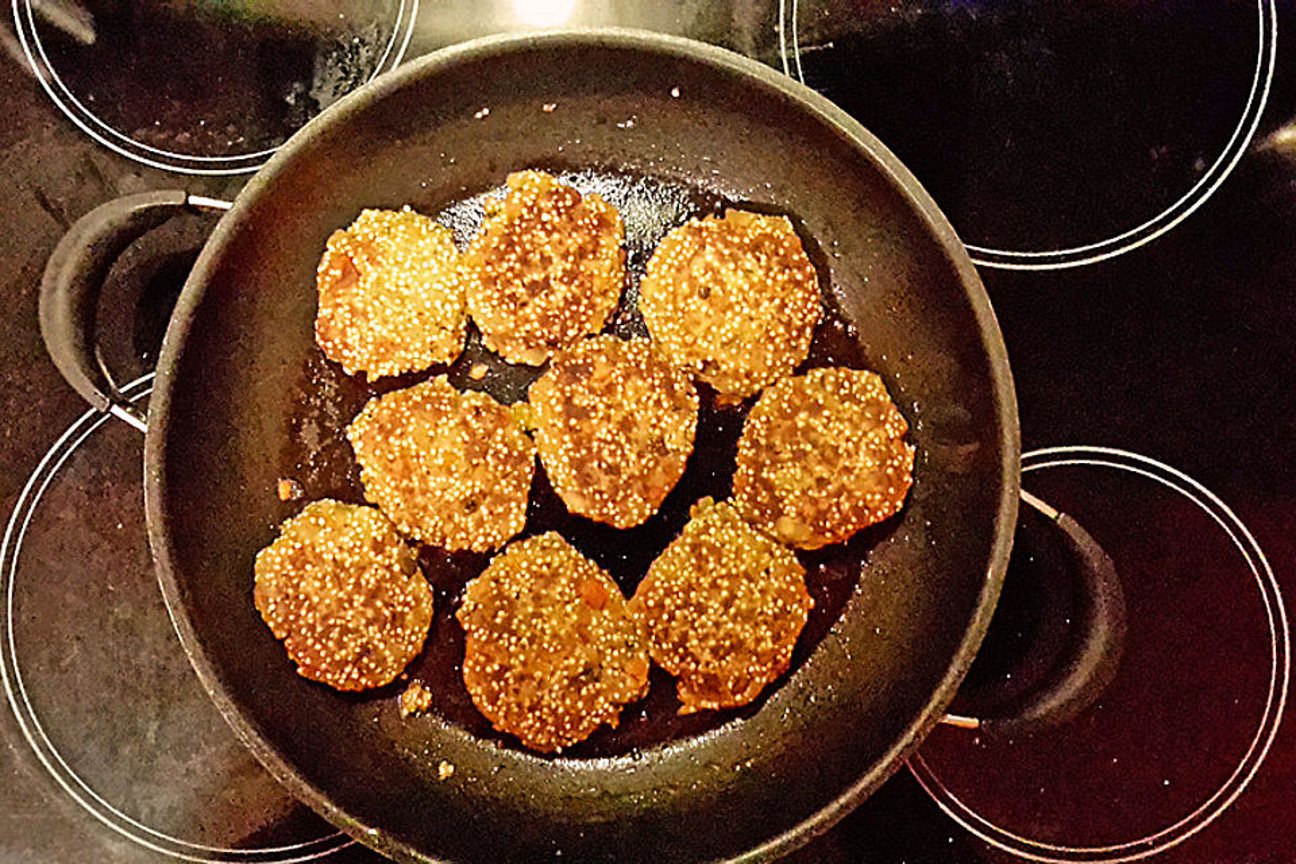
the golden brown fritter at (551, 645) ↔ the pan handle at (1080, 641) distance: 183 mm
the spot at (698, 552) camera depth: 588 mm
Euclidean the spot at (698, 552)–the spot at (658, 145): 143 mm
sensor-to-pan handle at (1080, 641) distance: 591 mm
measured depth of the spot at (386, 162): 587 mm
